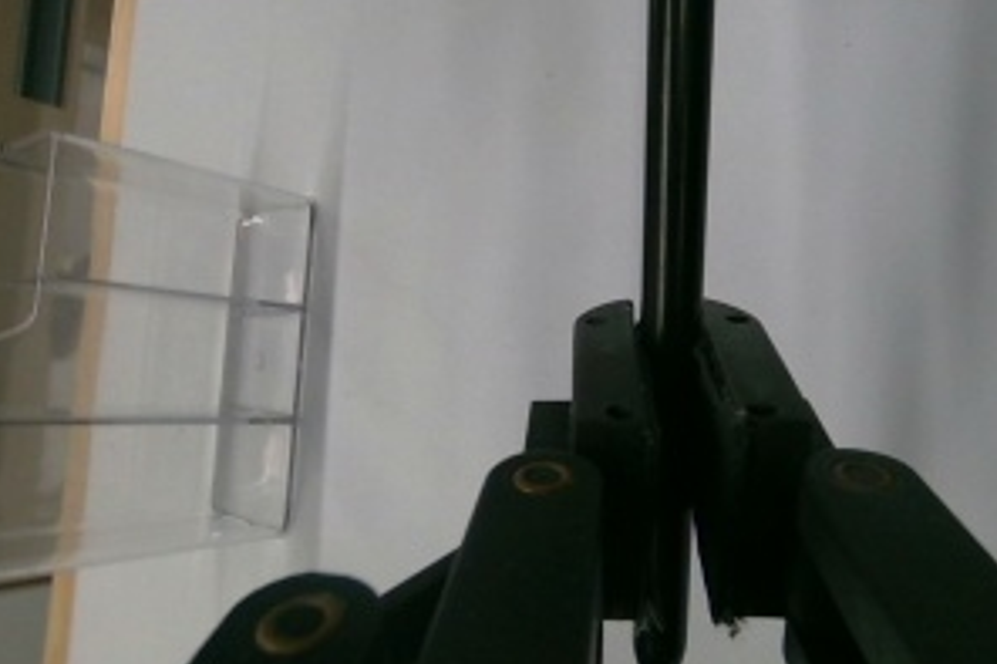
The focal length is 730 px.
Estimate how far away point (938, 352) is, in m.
0.142
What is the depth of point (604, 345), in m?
0.090
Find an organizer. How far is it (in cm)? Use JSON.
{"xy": [95, 409], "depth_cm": 21.5}
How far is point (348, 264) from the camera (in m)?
0.262
